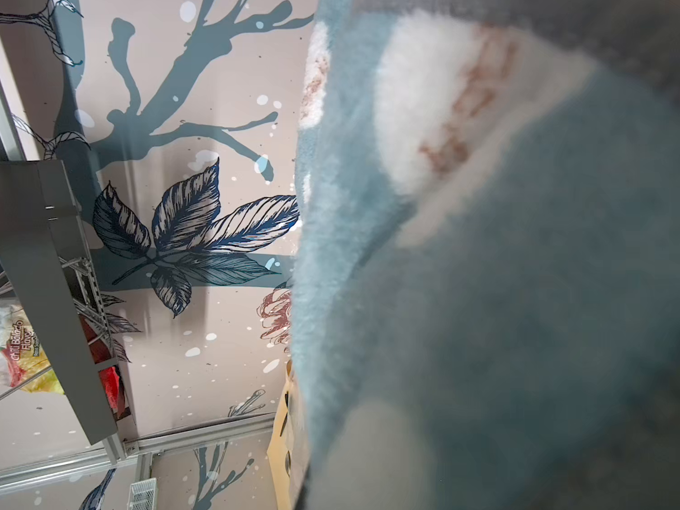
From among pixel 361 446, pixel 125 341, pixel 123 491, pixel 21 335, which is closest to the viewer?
pixel 361 446

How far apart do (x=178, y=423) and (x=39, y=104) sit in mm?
796

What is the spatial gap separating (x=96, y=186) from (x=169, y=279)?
0.189 meters

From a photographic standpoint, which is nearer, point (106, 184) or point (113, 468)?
point (106, 184)

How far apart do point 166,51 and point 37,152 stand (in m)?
0.194

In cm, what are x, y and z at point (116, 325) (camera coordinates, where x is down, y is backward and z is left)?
(12.4, -56.9, 42.1)

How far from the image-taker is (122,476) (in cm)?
77.9

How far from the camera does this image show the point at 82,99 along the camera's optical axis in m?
0.344

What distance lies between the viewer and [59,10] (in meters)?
0.294

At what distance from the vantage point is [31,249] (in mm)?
255

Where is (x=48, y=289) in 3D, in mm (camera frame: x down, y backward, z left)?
(30, -281, 272)

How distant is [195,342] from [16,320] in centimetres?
33.4

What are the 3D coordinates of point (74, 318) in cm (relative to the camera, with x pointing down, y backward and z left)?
(6.1, -31.4, 27.6)

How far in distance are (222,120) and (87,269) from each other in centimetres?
23.0

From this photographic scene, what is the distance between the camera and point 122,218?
44.7 cm

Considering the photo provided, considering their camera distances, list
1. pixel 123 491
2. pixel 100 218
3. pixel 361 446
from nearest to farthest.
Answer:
pixel 361 446 < pixel 100 218 < pixel 123 491

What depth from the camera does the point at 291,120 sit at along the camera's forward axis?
0.431 m

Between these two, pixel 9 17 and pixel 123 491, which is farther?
pixel 123 491

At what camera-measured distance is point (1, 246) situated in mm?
244

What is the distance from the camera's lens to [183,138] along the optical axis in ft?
1.328

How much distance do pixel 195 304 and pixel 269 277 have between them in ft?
0.501

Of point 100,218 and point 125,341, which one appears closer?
point 100,218

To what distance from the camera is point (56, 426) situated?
0.679m
